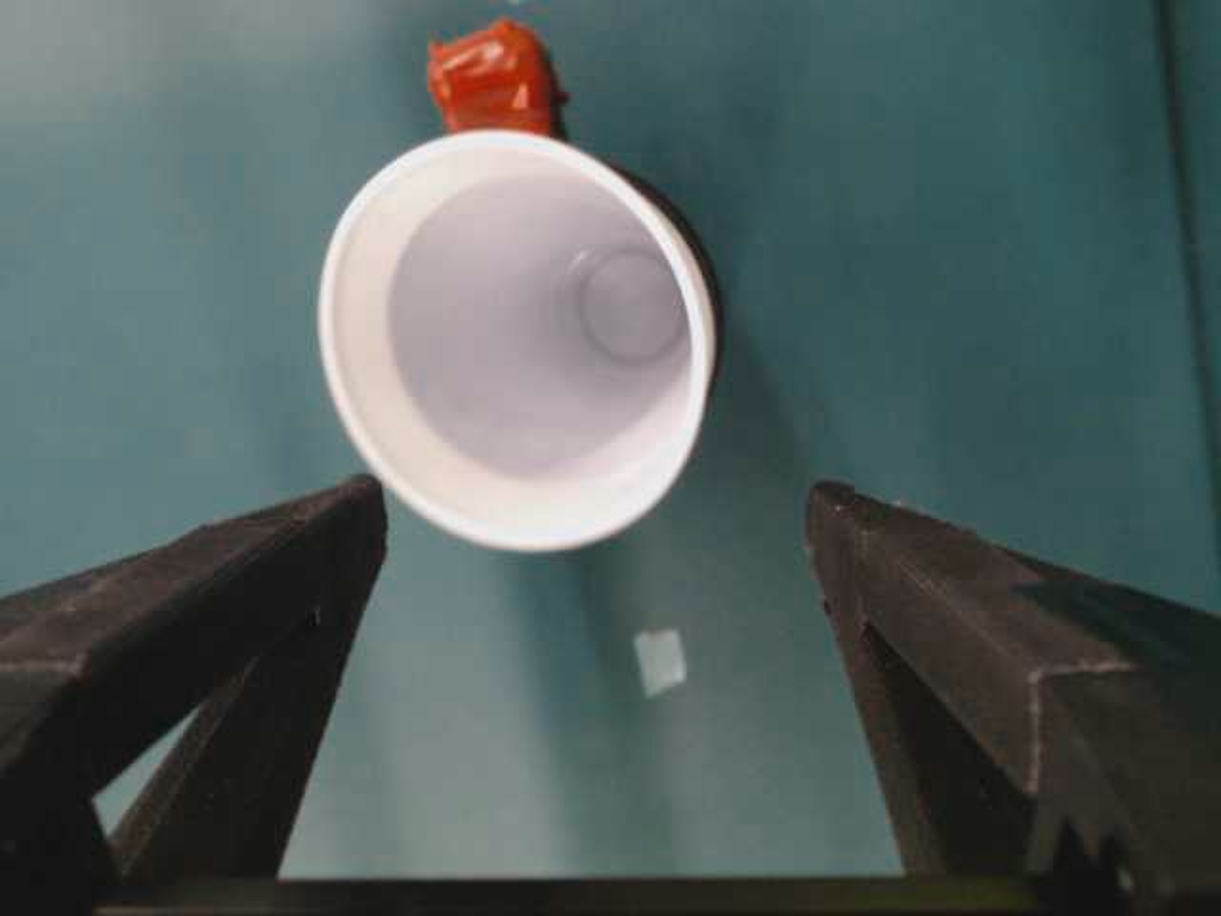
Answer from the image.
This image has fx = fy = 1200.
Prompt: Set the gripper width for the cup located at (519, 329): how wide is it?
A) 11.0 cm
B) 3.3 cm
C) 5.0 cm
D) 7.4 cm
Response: D

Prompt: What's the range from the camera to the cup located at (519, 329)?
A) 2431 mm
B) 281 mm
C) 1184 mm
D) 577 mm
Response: B

